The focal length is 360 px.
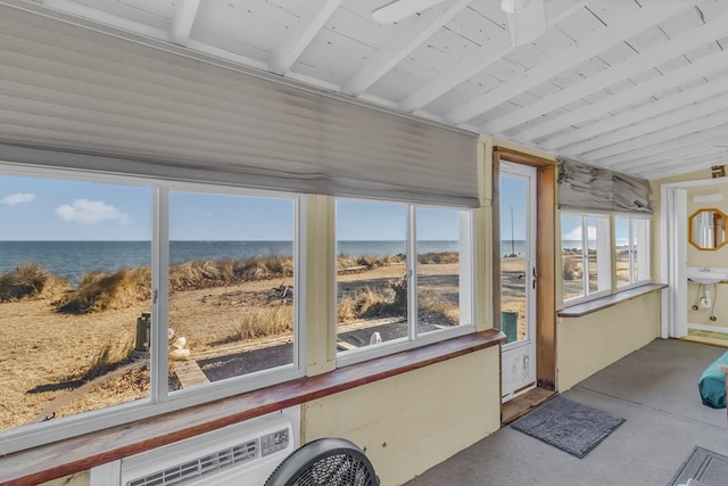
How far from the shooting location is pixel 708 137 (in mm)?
3201

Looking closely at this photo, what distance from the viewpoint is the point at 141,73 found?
134cm

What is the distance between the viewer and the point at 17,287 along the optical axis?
1.24 m

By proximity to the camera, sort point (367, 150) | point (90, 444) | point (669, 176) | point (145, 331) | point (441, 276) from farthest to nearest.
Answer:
point (669, 176) > point (441, 276) > point (367, 150) > point (145, 331) > point (90, 444)

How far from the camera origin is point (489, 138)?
267 cm

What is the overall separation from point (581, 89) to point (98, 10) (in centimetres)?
234

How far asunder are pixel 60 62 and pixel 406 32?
1255 mm

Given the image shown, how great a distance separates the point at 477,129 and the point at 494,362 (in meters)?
1.66

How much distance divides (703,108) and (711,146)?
4.06ft

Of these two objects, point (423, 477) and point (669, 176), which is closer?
point (423, 477)

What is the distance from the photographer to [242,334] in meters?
1.75

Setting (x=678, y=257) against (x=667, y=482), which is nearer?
(x=667, y=482)

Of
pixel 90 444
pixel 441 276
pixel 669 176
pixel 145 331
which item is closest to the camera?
pixel 90 444

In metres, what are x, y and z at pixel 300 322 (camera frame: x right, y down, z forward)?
(-0.31, 0.40, 1.81)

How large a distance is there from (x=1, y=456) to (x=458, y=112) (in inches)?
100

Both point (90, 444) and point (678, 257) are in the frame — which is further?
point (678, 257)

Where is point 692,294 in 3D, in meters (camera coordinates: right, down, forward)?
(4.65, 0.73, 5.16)

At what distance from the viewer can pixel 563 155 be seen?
335 centimetres

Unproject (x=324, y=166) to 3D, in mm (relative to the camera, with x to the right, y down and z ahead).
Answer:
(-194, -376, 1796)

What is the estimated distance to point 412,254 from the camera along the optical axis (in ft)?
7.47

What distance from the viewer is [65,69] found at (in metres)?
1.21

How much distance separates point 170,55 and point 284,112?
1.61ft

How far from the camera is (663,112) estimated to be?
2.54 metres
